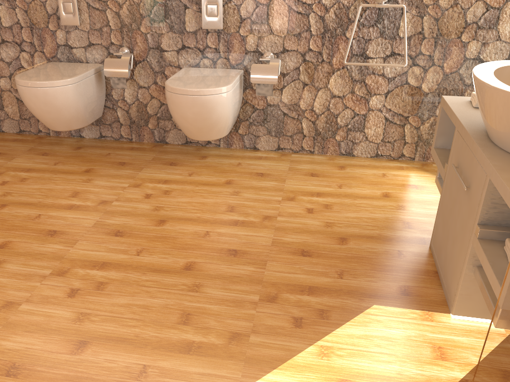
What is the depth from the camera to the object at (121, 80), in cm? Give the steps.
Edges: (110, 78), (128, 78)
Real span across the line of sight ≈ 10.9 cm
Span in the image = 128 − 110 = 18 px
Focal length ≈ 490 px
Depth = focal length × real span / span in the image = 490 × 10.9 / 18 = 296.7 cm
